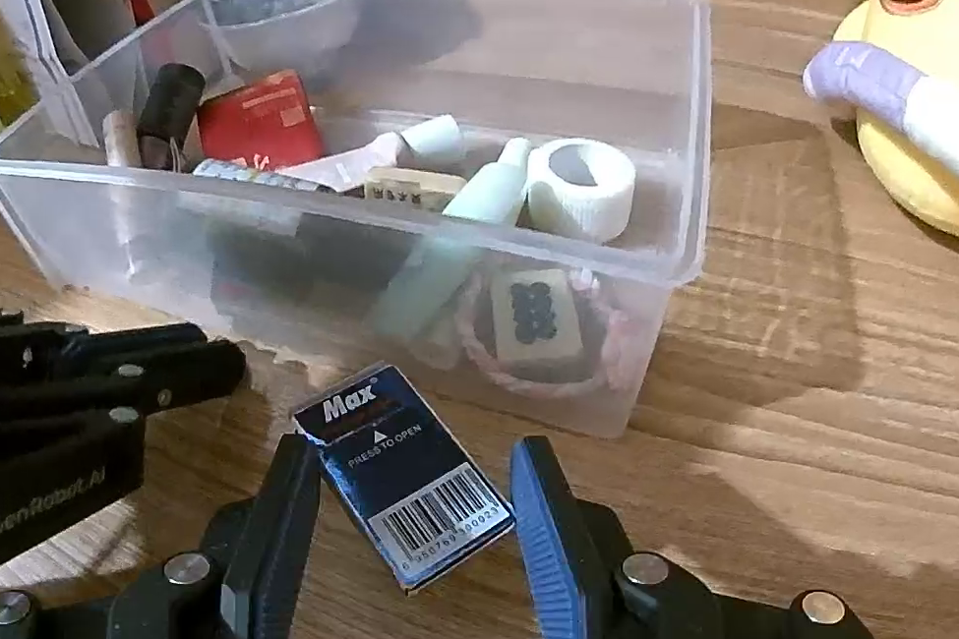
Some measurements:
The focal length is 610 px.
Input: In the robot's view, is the small blue packet near 422,501 wider than 6 centimetres?
Options: No | Yes
Output: No
Input: The spot occupied by the small blue packet near 422,501 is where the tape roll near 575,195 needs to end up; what move in the camera's left/right, up/down and forward/back directions gets it there?
Options: left: 5.4 centimetres, down: 7.7 centimetres, back: 8.3 centimetres | right: 5.4 centimetres, up: 7.7 centimetres, back: 8.3 centimetres | right: 5.4 centimetres, down: 7.7 centimetres, back: 8.3 centimetres | left: 5.4 centimetres, up: 7.7 centimetres, back: 8.3 centimetres
Output: left: 5.4 centimetres, down: 7.7 centimetres, back: 8.3 centimetres
Input: Left or right: which way does the red packet near 264,124 travel to reach the small blue packet near 422,501 in this shot?
Options: right | left
Output: right
Input: Should the small blue packet near 422,501 go down or up in the frame in order to reach the red packet near 264,124?
Options: down | up
Output: up
Input: The red packet near 264,124 is fixed in place. Closer to the camera or farther from it: which way does the small blue packet near 422,501 have to go to reach it?
Options: farther | closer
Output: farther
